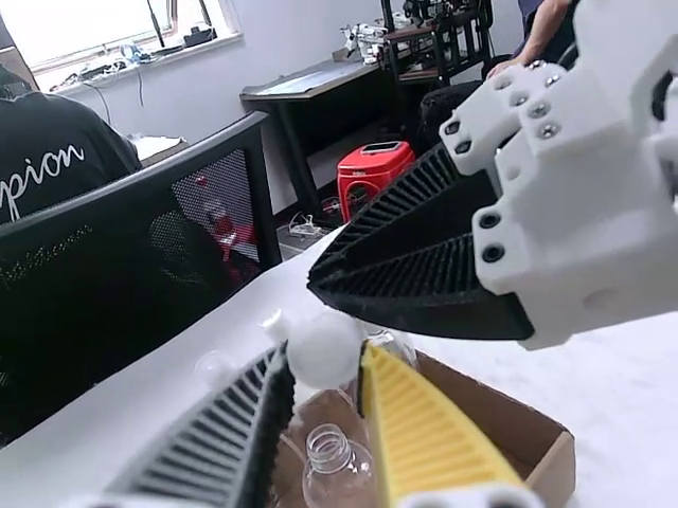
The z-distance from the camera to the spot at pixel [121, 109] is 201.5 cm.
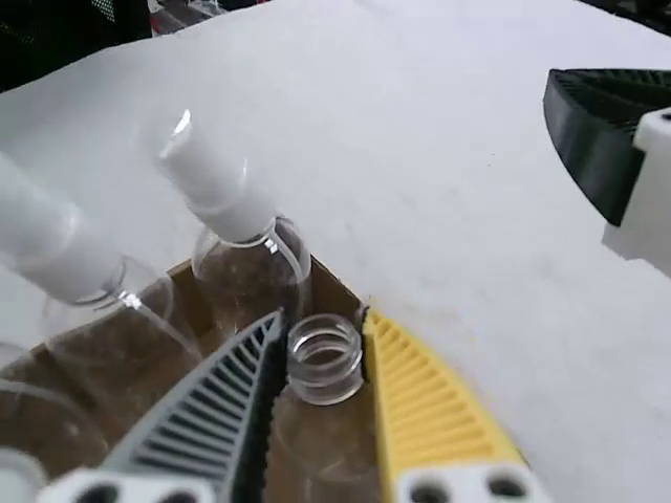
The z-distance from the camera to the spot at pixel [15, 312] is 26.2 cm.
